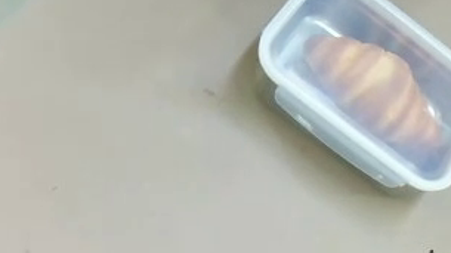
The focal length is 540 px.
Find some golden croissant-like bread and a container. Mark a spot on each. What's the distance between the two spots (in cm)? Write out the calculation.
Golden croissant-like bread: pixel (367, 80), depth ≈ 43.9 cm
Container: pixel (334, 6), depth ≈ 45.7 cm
Offset across the image ≈ 7.0 cm
Depth offset = 45.7 - 43.9 = 1.8 cm
Distance = √(offset across the image² + depth offset²) = √(7.0² + 1.8²) = 7.2 cm
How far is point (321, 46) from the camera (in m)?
0.455
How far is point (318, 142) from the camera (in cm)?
45.0
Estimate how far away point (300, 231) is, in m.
0.418
